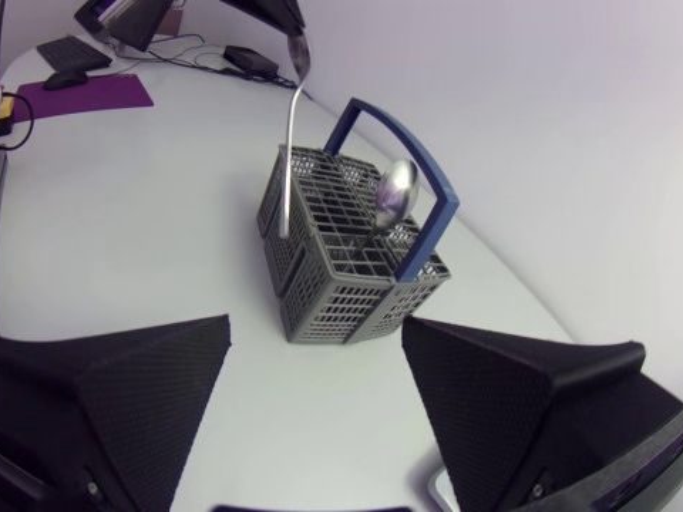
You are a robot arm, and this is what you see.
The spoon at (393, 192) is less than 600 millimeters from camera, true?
Yes
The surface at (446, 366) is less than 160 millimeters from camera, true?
Yes
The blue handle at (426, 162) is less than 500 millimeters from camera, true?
Yes
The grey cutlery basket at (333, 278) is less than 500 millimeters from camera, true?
Yes
